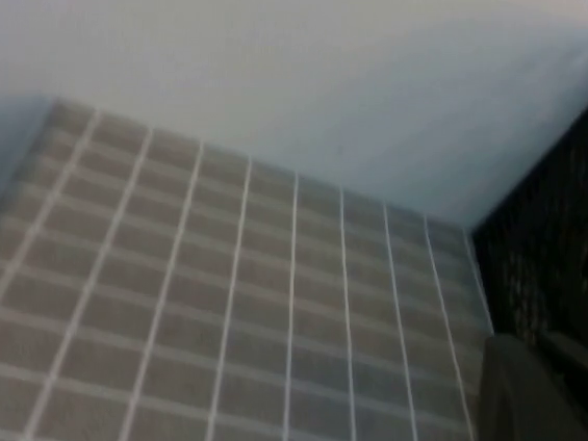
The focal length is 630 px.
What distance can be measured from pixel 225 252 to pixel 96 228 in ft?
0.341

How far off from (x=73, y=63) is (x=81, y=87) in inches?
0.96

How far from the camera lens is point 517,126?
601mm

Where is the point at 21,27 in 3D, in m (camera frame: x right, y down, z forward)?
(-0.232, -0.164, 0.537)

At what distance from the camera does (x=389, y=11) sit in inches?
20.65

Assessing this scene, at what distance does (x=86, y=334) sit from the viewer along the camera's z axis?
412mm

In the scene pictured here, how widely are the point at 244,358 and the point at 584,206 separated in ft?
1.059

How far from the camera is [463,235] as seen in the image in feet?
2.234

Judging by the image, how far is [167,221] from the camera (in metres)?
0.523

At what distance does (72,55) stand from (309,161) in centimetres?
24.0

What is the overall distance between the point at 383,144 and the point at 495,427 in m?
0.528

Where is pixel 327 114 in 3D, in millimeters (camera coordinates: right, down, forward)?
(31, -100, 595)

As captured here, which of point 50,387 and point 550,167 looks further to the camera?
point 550,167

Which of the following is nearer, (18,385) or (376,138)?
(18,385)

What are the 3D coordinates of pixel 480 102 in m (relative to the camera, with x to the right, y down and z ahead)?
(0.171, -0.109, 0.584)

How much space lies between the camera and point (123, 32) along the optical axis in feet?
1.768

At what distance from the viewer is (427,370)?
507 millimetres

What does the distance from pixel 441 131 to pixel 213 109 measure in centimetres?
21.9

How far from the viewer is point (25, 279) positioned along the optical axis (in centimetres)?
42.6

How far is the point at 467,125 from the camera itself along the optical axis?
0.601 m
